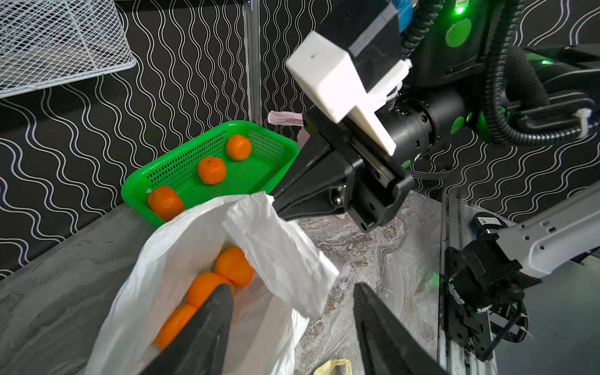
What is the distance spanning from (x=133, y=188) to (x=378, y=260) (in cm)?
55.5

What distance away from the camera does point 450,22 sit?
136 mm

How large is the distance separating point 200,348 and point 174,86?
65.0 cm

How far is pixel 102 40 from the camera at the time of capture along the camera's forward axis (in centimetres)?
29.9

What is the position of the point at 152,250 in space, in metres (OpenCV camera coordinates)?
(-0.143, 0.068, 0.209)

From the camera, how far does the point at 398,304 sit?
415 mm

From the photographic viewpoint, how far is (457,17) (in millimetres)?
135

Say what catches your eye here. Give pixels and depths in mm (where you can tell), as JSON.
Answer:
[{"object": "white bag", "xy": [181, 240]}, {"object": "green basket", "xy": [139, 185], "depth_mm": 459}]

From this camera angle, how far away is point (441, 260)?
49.3 centimetres

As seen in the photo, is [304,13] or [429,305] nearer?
[429,305]

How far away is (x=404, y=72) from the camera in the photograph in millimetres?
109

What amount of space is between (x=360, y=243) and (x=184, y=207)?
43.7cm

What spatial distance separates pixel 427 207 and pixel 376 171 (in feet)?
1.86

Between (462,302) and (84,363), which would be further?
(462,302)

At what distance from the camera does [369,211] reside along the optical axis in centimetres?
17.4

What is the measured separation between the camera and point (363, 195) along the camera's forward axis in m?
0.17

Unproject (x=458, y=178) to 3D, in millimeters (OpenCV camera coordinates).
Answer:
(482, 2, 618)

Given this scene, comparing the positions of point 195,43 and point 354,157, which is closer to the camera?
point 354,157
